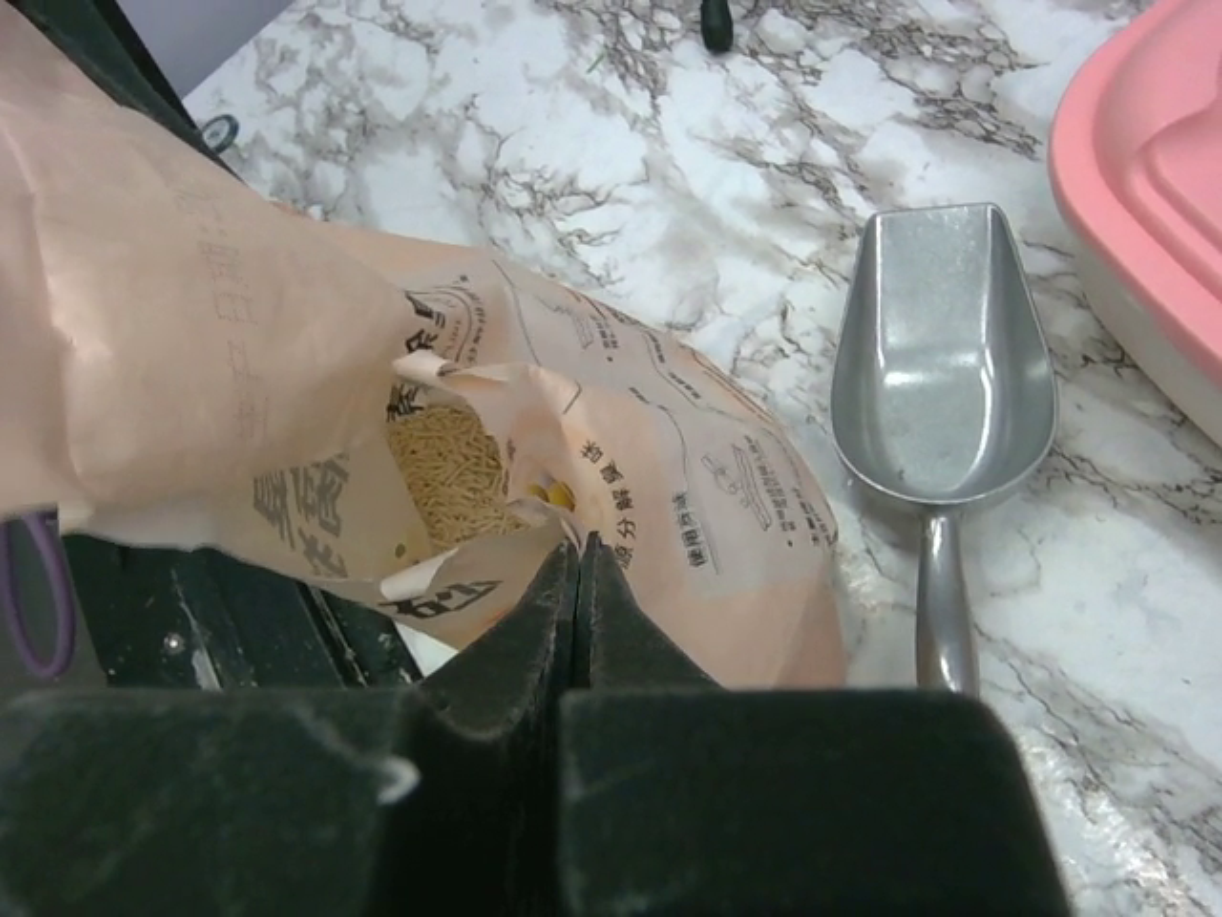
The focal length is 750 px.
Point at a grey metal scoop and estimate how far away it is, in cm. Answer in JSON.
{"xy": [944, 390], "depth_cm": 32.0}
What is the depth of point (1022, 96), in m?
0.360
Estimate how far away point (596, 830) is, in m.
0.030
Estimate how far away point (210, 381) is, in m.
0.128
